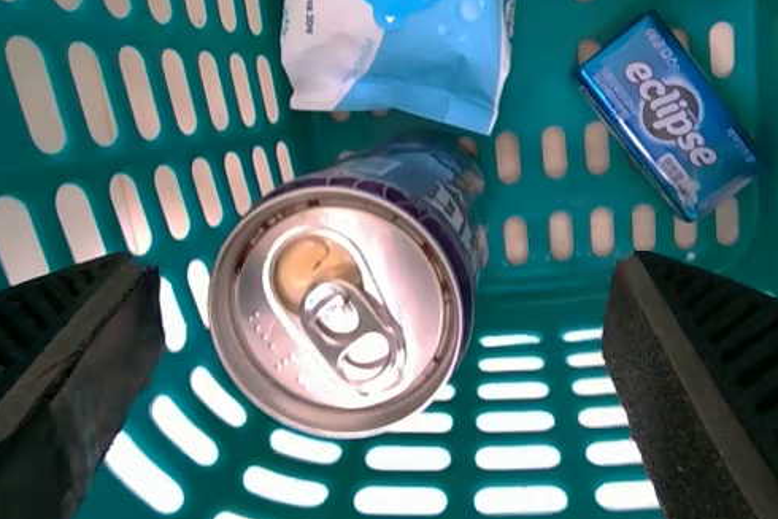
- In a left-right mirrored copy of this photo, which side shows the small blue tin at [659, 105], left or right?
1) right 2) left
- 2
- If a grasp were aimed at the exact centre of this view, on which side of the small blue tin at [659, 105] would the gripper close, left or right?
1) right 2) left
- 2
